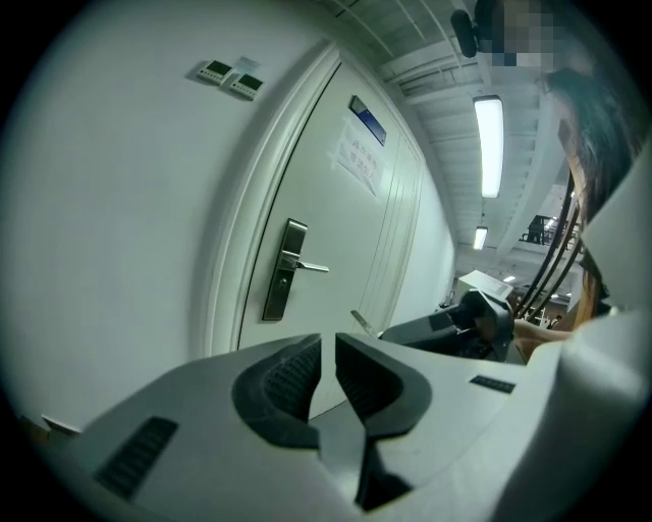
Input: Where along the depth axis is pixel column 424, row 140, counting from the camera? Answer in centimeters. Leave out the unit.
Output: 109.2
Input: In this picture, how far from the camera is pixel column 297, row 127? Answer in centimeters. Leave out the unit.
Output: 39.6
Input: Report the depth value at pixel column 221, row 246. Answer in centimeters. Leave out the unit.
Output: 31.9
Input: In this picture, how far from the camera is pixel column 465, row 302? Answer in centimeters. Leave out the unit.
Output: 13.5
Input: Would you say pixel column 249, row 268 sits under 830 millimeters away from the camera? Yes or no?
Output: yes
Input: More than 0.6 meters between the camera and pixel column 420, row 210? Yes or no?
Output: yes
